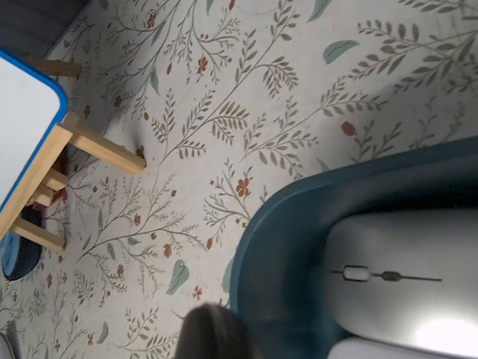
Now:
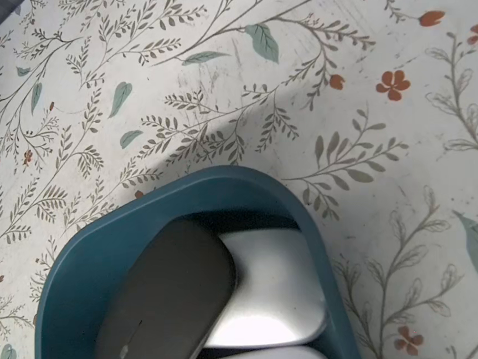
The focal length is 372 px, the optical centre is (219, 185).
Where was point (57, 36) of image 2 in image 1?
out of view
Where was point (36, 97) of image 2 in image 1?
out of view
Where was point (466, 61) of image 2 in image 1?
out of view
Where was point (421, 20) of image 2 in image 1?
out of view
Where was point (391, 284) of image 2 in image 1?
out of view
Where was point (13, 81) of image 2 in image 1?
out of view
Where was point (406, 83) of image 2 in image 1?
out of view
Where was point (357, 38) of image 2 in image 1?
out of view
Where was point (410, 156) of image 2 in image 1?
out of view
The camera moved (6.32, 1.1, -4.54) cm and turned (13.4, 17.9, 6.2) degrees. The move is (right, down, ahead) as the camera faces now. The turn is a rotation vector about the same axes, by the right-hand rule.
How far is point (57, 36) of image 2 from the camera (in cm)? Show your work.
Same point in image 1: out of view, so can't triangulate
Depth by eye ≈ 38.1 cm
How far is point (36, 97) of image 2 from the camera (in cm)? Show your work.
Same point in image 1: out of view, so can't triangulate
Depth by eye ≈ 37.6 cm
